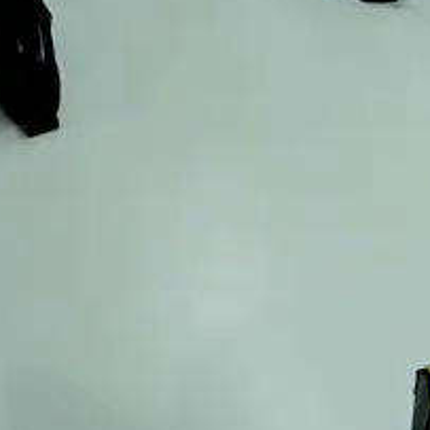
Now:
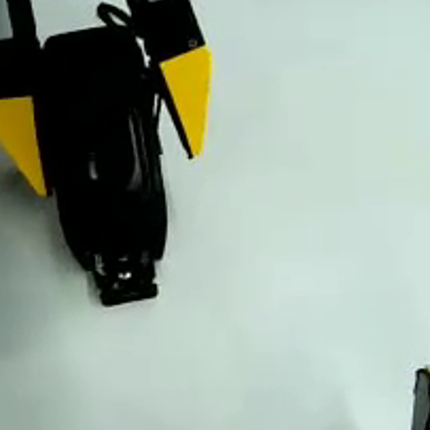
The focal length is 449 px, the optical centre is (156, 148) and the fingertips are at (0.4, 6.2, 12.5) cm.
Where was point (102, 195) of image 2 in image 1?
[25, 65]
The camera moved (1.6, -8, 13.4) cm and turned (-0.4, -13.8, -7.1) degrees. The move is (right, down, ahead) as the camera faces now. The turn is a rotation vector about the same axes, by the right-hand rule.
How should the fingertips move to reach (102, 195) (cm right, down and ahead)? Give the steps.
In image 1: (25, 65)
Lens distortion: small
With the camera's turn undone = (25, 65) rotated by (0.4, 13.8, 7.1) degrees = (147, 56)
Parallax in y = 56 - 195 = -139 px
Pixels from centre = 56 - 148 = -92 px
Depth = (focal length * move down - pixels from centre * move ahead) / parallax = (449 * (-8) - (-92) * 13.4) / (-139) = (-3592 - (-1232.8)) / (-139) = -2359.2 / (-139) = 17.0 cm
Right of the camera = (x - centre x) * depth / focal length = (102 - 156) * 17.0 / 449 = -2.0 cm
Down from the camera = (y - centre y) * depth / focal length = (195 - 148) * 17.0 / 449 = 1.8 cm
From the fingertips = (right, down, depth) - fingertips = (-2.0, 1.8, 17.0) - (0.4, 6.2, 12.5) = (-2.4, -4.4, 4.5) cm
Between the fingers? no
